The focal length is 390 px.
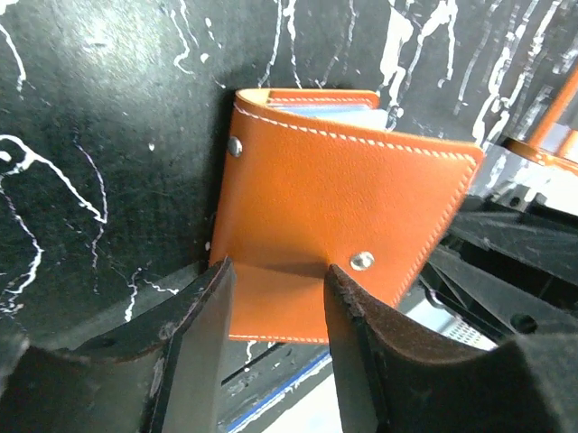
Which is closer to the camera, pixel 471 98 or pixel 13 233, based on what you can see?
pixel 13 233

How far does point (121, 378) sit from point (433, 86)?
21.1cm

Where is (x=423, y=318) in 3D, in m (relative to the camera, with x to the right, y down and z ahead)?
(0.195, 0.149, 0.568)

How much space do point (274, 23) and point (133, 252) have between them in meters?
0.09

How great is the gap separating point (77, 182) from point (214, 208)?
0.05 meters

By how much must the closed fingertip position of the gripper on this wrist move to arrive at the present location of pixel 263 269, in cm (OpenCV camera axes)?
(-0.5, 0.1, 0.2)

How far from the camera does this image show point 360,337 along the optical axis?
8.0 cm

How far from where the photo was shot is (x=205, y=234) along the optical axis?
0.491ft

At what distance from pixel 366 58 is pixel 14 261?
14.2cm

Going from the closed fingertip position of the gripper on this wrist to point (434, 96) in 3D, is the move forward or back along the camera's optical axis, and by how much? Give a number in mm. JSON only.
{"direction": "forward", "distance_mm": 70}

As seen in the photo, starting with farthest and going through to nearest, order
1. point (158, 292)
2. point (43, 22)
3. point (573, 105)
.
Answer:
point (573, 105), point (158, 292), point (43, 22)

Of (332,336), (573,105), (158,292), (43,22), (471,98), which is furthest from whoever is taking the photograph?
(573,105)

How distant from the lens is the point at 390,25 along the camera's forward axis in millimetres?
159

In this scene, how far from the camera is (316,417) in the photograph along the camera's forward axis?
1.471 feet

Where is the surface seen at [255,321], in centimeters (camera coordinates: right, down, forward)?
(-1.5, 4.6, 16.8)

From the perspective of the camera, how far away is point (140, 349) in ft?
0.21

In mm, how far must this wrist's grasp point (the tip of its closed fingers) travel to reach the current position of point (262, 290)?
15

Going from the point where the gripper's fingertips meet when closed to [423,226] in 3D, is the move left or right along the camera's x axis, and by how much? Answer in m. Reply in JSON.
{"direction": "right", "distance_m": 0.054}

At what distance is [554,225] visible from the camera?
0.584 feet

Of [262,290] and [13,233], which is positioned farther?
[262,290]

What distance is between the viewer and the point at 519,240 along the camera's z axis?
0.16 metres

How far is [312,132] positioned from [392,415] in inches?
3.18

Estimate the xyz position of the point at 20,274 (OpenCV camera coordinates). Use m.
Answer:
(-0.074, 0.016, 0.105)

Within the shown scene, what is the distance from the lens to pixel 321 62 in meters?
0.14

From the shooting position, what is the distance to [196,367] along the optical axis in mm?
88

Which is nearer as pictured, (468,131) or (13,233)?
(13,233)

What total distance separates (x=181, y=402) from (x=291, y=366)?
0.25 metres
